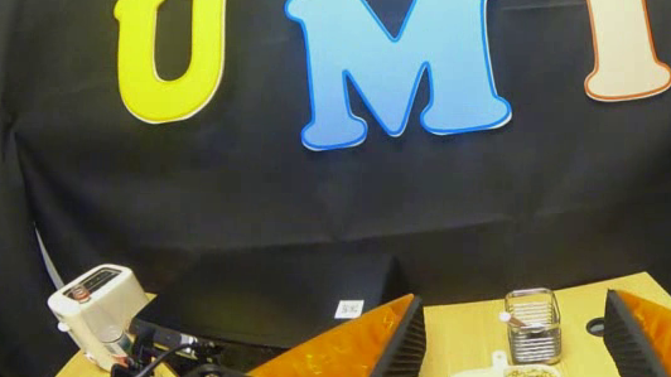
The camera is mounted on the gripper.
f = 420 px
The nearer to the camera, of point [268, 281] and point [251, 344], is point [251, 344].
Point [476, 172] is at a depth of twenty-three inches.
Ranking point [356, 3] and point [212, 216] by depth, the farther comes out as point [212, 216].
